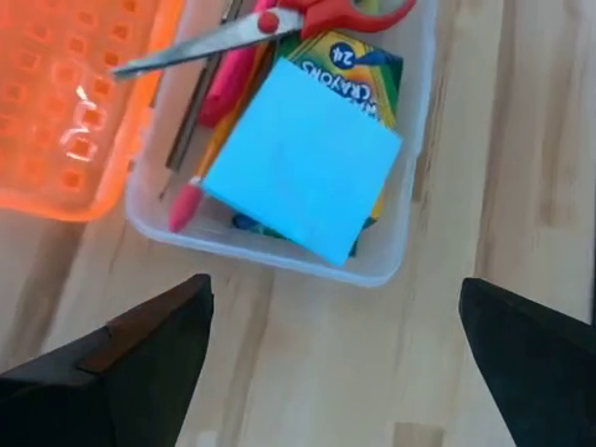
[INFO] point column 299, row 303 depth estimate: 223mm.
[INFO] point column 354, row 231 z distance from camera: 196mm.
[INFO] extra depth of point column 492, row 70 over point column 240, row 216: 72mm.
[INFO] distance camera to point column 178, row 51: 185mm.
